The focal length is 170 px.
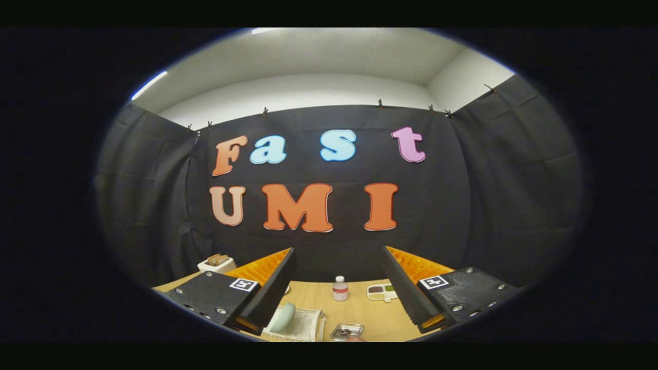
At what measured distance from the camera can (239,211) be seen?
94.8cm

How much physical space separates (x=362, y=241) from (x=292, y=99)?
1.277 m

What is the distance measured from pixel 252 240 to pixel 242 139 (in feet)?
2.531

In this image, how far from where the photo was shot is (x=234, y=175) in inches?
38.04

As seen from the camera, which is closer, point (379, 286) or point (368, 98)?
point (379, 286)

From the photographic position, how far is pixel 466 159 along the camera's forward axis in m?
0.857

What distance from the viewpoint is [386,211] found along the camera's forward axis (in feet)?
2.897

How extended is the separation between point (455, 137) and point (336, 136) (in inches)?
32.24

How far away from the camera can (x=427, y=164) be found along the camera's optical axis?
895 millimetres

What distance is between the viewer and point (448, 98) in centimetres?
97.3

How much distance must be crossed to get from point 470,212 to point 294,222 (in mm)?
1126

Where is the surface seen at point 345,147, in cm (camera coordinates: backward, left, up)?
(-92.8, -6.2, 28.7)

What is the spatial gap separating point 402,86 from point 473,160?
99.6 centimetres

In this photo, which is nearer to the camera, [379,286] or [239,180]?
[379,286]

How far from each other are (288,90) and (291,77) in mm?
210

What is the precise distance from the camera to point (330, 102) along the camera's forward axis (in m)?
1.132

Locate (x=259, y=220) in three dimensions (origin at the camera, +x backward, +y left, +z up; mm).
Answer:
(-929, 447, -196)

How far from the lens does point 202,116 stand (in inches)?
42.75

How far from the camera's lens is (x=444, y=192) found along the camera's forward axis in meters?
0.873

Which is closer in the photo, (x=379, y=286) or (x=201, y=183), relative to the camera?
(x=379, y=286)

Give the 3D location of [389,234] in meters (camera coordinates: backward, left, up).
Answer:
(-0.867, -0.303, -0.271)
